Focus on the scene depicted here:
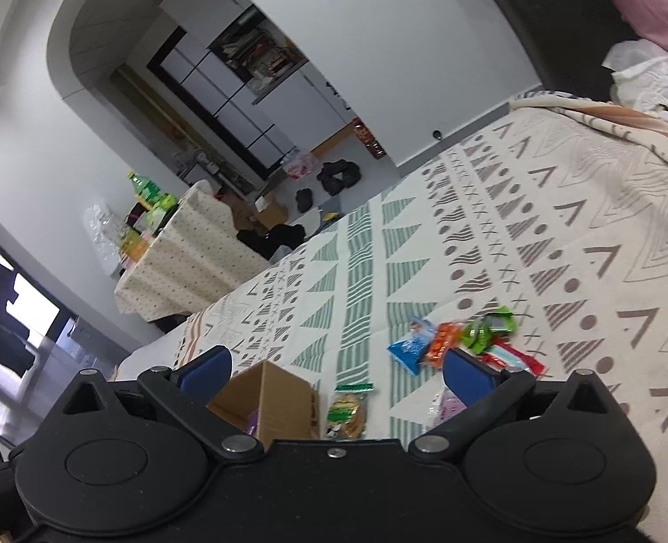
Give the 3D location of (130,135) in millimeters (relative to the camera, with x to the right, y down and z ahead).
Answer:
(-1290, -857, 1658)

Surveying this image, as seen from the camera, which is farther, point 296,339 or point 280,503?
point 296,339

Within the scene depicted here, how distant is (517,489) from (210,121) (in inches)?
143.31

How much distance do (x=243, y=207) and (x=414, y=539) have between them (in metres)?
2.49

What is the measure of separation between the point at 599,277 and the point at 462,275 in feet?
0.56

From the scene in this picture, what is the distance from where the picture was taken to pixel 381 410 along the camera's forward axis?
1.112ft

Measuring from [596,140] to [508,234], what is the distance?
0.611ft

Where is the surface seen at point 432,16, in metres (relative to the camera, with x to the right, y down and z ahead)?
(0.419, -1.087, 1.045)

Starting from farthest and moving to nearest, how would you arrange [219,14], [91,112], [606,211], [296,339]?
[219,14], [91,112], [296,339], [606,211]

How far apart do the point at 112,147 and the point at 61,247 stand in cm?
66.5

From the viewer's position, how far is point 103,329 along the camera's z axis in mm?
1645

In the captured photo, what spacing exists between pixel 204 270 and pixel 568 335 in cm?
106.1

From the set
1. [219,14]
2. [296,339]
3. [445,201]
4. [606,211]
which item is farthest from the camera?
[219,14]

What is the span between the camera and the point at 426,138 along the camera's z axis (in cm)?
146.4

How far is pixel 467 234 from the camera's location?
0.42 metres

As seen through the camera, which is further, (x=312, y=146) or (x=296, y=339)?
(x=312, y=146)

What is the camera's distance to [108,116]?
5.067 feet

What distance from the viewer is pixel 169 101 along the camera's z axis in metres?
2.83

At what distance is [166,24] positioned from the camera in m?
2.23

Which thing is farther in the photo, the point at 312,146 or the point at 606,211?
the point at 312,146

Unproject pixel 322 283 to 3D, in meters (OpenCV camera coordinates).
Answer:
(-0.022, 0.022, 0.612)

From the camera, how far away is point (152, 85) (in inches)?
106.07

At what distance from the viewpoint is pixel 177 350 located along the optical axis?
89.9cm
